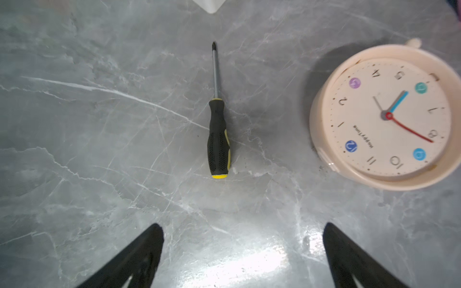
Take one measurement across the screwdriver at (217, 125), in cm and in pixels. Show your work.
Physical size ≈ 15.8 cm
Edge pixels: (214, 41), (220, 178)
Size in pixels = √((220 − 214)² + (178 − 41)²) = 137 px
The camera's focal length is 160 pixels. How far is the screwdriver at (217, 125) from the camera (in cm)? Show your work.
Distance = focal length × physical size / size in pixels = 160 × 15.8 / 137 = 18.5 cm
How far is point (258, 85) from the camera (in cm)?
19.4
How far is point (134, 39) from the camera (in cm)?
21.9
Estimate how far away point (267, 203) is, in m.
0.179
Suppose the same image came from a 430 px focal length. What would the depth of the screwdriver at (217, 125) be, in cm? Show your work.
Distance = focal length × physical size / size in pixels = 430 × 15.8 / 137 = 49.6 cm
